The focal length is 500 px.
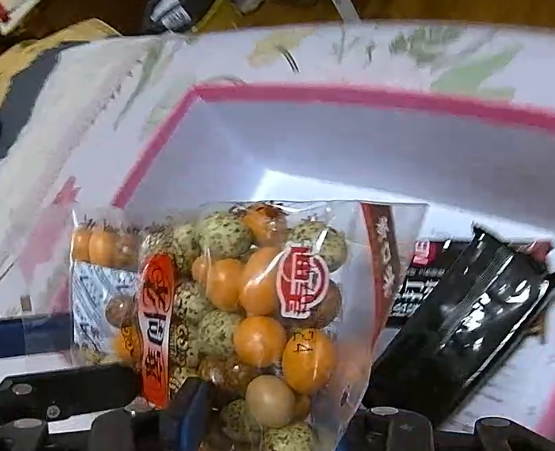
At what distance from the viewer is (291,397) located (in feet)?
0.409

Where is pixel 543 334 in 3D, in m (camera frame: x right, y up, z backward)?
(0.146, -0.056, -0.245)

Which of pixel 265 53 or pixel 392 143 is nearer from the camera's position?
pixel 392 143

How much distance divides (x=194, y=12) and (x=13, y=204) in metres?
0.631

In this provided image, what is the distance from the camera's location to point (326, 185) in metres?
0.381

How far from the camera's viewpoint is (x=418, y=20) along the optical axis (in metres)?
1.077

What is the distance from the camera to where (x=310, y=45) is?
1.611 ft

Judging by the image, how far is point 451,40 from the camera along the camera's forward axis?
1.325ft

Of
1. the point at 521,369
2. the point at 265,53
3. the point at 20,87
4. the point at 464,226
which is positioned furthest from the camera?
the point at 20,87

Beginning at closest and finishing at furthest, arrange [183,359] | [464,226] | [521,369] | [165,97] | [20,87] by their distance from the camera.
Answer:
[183,359]
[521,369]
[464,226]
[165,97]
[20,87]

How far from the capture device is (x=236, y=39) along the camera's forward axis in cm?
57.6

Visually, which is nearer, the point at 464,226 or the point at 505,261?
the point at 505,261

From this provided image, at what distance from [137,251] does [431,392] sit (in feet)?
0.549

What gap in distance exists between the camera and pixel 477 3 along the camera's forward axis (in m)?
1.022

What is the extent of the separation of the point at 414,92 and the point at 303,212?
0.423 feet

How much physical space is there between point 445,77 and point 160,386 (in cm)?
32.9

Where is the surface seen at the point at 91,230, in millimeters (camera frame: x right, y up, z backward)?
(-79, -1, -206)

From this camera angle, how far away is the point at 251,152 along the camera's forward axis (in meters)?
0.405

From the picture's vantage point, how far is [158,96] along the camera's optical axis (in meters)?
0.600

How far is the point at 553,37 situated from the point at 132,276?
376mm

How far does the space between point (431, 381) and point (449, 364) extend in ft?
0.043

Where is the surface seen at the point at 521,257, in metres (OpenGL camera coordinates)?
(0.132, -0.015, -0.252)

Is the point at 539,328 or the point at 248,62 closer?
the point at 539,328
